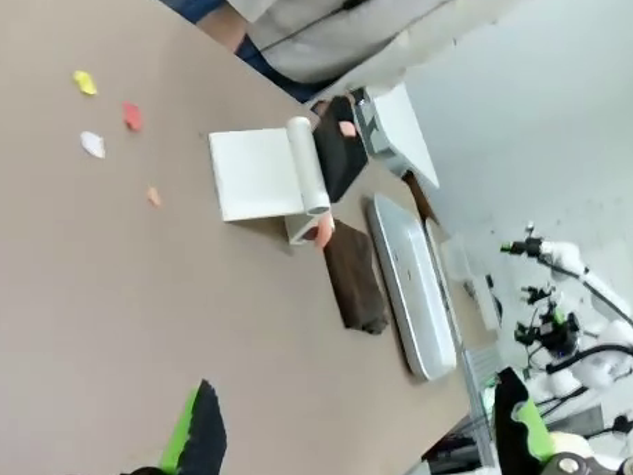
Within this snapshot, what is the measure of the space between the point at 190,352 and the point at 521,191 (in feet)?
13.543

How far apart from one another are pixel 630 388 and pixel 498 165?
2209 mm

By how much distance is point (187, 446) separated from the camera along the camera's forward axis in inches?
4.02

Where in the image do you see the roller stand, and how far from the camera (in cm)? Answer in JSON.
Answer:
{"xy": [270, 171], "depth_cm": 52.1}

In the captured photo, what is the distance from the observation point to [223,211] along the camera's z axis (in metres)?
0.498

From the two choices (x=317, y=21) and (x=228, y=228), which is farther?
(x=317, y=21)

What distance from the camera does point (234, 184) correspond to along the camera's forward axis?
1.670 feet

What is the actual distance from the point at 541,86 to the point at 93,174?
12.818ft

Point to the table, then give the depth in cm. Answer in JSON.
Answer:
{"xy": [15, 304], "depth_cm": 26.3}

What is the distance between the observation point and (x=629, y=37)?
302.6 centimetres

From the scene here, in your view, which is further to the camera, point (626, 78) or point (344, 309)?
point (626, 78)

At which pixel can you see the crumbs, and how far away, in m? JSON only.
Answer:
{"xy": [133, 118], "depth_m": 0.421}

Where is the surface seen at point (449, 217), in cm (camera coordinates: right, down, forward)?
(118.0, -17.5, 433.8)

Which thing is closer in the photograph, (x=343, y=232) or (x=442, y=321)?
(x=343, y=232)

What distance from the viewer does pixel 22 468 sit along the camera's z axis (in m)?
0.225

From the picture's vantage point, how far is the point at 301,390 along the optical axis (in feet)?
1.698

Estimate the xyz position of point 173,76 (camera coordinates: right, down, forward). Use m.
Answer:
(-0.151, -0.169, 0.497)

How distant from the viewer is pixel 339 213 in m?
0.797

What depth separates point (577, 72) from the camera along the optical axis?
3403mm

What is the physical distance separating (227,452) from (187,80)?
380mm
